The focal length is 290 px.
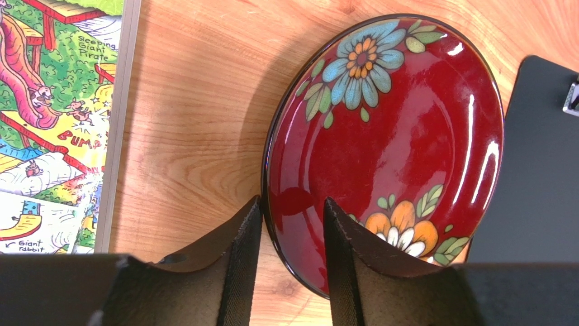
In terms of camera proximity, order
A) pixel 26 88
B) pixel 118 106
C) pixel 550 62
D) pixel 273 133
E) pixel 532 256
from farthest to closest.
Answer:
pixel 532 256, pixel 550 62, pixel 273 133, pixel 118 106, pixel 26 88

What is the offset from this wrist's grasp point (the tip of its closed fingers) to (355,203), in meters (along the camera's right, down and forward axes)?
(0.036, 0.002, 0.017)

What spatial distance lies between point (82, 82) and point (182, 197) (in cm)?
6.4

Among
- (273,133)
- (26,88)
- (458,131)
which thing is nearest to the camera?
(26,88)

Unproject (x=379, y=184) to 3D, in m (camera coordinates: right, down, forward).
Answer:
(0.050, 0.011, 0.169)

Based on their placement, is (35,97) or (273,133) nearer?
(35,97)

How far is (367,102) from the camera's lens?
15.4 centimetres

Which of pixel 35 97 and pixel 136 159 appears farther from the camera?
pixel 136 159

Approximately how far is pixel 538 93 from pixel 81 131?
279 mm

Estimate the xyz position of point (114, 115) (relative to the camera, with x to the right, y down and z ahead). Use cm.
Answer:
(-6.5, -1.8, 10.6)

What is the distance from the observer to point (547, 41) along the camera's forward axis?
207 mm

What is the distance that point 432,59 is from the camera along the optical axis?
0.156 metres

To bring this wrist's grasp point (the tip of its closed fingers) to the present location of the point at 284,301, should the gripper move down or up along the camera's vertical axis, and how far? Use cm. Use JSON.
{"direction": "down", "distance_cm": 6.1}

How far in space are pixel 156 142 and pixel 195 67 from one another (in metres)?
0.037

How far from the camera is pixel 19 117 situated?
0.089m

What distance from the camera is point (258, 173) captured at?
150 millimetres

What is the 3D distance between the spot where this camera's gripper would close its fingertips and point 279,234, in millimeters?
17

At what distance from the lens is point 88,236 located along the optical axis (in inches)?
4.06

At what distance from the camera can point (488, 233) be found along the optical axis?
0.742 ft

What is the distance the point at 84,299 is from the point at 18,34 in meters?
0.095

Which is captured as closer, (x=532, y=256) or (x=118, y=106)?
(x=118, y=106)

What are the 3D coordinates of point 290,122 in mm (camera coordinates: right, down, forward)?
(-1, -20, 135)

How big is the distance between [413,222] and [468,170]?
0.050m

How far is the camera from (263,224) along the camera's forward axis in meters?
0.157

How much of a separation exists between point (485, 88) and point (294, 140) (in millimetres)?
119

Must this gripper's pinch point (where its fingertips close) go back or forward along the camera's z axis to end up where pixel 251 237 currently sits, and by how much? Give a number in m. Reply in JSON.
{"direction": "back", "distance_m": 0.045}

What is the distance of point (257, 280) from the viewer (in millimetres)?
163
